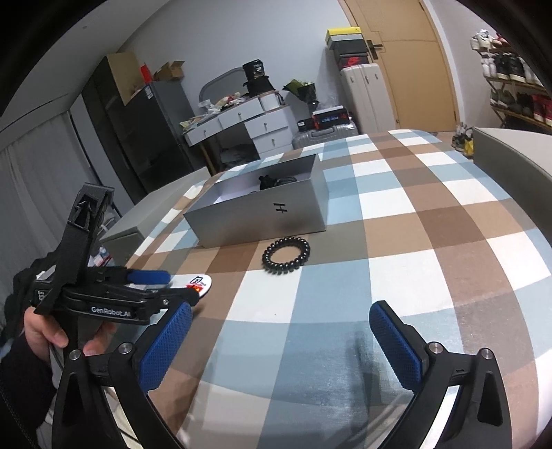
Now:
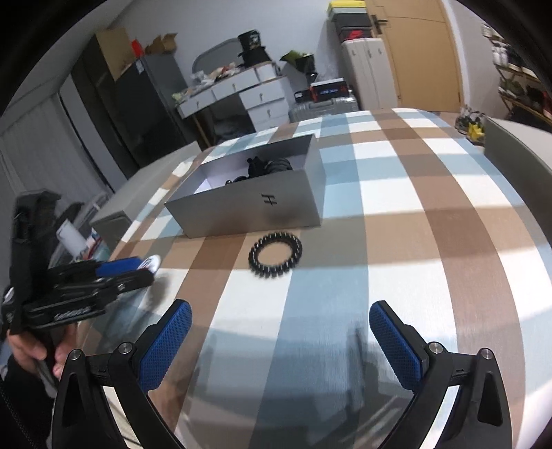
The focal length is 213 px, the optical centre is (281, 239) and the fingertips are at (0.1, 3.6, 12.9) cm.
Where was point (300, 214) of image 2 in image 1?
[307, 221]
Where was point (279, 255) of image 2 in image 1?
[290, 255]
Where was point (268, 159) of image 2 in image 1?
[277, 177]
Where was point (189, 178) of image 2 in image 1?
[205, 195]
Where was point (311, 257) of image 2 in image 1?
[318, 256]
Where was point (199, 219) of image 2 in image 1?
[216, 229]
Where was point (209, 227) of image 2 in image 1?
[224, 237]
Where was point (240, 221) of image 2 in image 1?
[253, 230]
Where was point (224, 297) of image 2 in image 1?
[238, 296]
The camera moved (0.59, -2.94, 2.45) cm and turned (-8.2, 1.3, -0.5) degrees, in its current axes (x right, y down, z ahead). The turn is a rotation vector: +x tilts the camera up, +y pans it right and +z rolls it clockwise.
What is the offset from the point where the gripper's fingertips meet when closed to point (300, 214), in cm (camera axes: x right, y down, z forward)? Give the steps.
Same point in image 1: (307, 221)
Lens distortion: small
Corrected for the turn = (307, 221) rotated by (8.2, -1.3, 0.5) degrees = (303, 190)
Parallax in y = 190 - 214 = -24 px
Pixels from centre = 190 - 239 = -49 px
Depth = (focal length * move down - pixels from centre * move ahead) / parallax = (213 * (-2.94) - (-49) * 2.45) / (-24) = (-626.22 - (-120.05)) / (-24) = -506.17 / (-24) = 21.1 cm
Right of the camera = (x - centre x) * depth / focal length = (300 - 281) * 21.1 / 213 = 1.9 cm
Down from the camera = (y - centre y) * depth / focal length = (214 - 239) * 21.1 / 213 = -2.5 cm
From the fingertips = (right, down, depth) - fingertips = (1.9, -2.5, 21.1) - (0.1, 3.6, 12.9) = (1.8, -6.1, 8.2) cm
Is that point where the fingertips would close? no
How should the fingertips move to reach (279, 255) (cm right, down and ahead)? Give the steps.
Same point in image 1: (290, 255)
Lens distortion: small
Corrected for the turn = (290, 255) rotated by (8.2, -1.3, 0.5) degrees = (285, 225)
Parallax in y = 225 - 255 = -30 px
Pixels from centre = 225 - 239 = -14 px
Depth = (focal length * move down - pixels from centre * move ahead) / parallax = (213 * (-2.94) - (-14) * 2.45) / (-30) = (-626.22 - (-34.3)) / (-30) = -591.92 / (-30) = 19.7 cm
Right of the camera = (x - centre x) * depth / focal length = (279 - 281) * 19.7 / 213 = -0.2 cm
Down from the camera = (y - centre y) * depth / focal length = (255 - 239) * 19.7 / 213 = 1.5 cm
From the fingertips = (right, down, depth) - fingertips = (-0.2, 1.5, 19.7) - (0.1, 3.6, 12.9) = (-0.3, -2.1, 6.8) cm
Is that point where the fingertips would close? no
